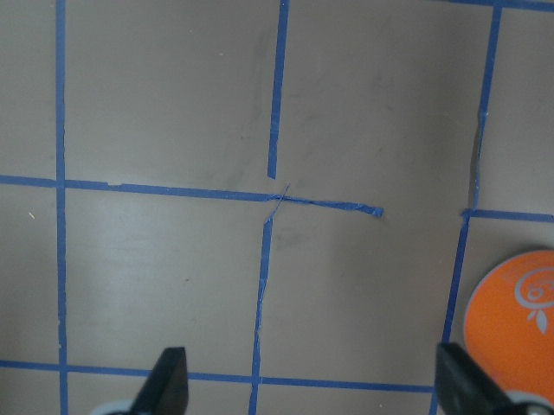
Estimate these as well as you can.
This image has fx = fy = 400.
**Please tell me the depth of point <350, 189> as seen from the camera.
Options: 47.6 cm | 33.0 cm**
47.6 cm

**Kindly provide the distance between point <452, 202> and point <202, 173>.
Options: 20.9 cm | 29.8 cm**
29.8 cm

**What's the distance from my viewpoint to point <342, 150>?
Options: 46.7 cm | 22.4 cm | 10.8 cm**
46.7 cm

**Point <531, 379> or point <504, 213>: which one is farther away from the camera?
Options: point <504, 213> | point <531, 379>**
point <504, 213>

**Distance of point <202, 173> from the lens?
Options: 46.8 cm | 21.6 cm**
46.8 cm

